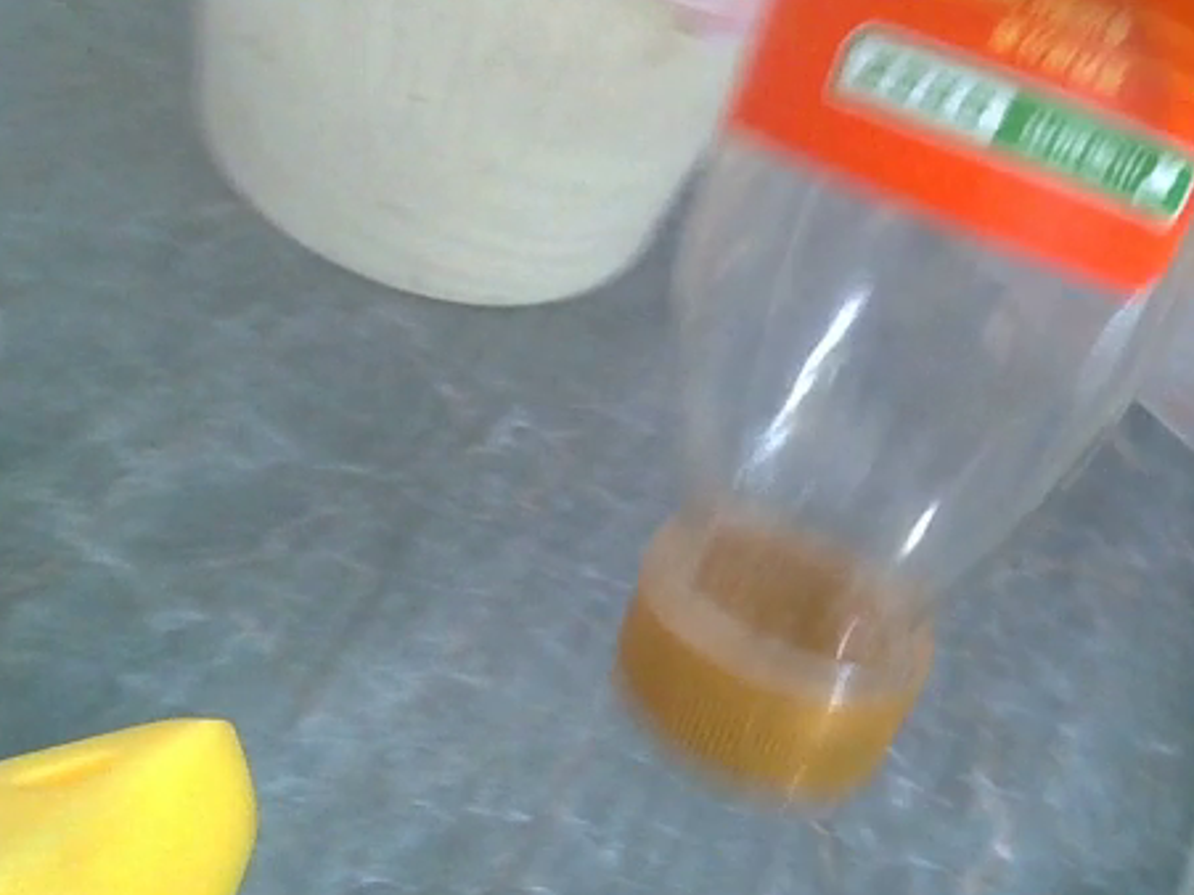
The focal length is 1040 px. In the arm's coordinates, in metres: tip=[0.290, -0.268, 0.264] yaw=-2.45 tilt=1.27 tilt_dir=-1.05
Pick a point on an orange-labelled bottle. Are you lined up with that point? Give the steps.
Orange-labelled bottle: at (964, 252)
Where the gripper would land if lowered straight down: below the image
Error right in the image ~ 0.006 m
Error up in the image ~ 0.042 m
Image right, in the arm's axes = (cos(yaw), sin(yaw)) = (cos(-2.45), sin(-2.45)) = (-0.770, -0.638)
Image up, in the arm's axes = (-sin(yaw), cos(yaw)) = (0.638, -0.770)
Move = error right * image right + error up * image up = 0.006 * (-0.770, -0.638) + 0.042 * (0.638, -0.770) = (0.022, -0.036) m
Goal = tip + move = (0.290, -0.268) + (0.022, -0.036) = (0.312, -0.304) m
Length of the move = sqrt(0.022**2 + (-0.036)**2) = 0.042 m
Lined up (within 0.02 m)? 0.042 >= 0.02, so no
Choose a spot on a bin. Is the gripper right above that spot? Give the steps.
Bin: at (422, 94)
Where the gripper would land if lowered straight down: below the image
Error right in the image ~ -0.062 m
Error up in the image ~ 0.285 m
Image right, in the arm's axes = (cos(yaw), sin(yaw)) = (cos(-2.45), sin(-2.45)) = (-0.770, -0.638)
Image up, in the arm's axes = (-sin(yaw), cos(yaw)) = (0.638, -0.770)
Move = error right * image right + error up * image up = -0.062 * (-0.770, -0.638) + 0.285 * (0.638, -0.770) = (0.230, -0.180) m
Goal = tip + move = (0.290, -0.268) + (0.230, -0.180) = (0.520, -0.448) m
Length of the move = sqrt(0.230**2 + (-0.180)**2) = 0.292 m
Lined up (within 0.02 m)? 0.292 >= 0.02, so no
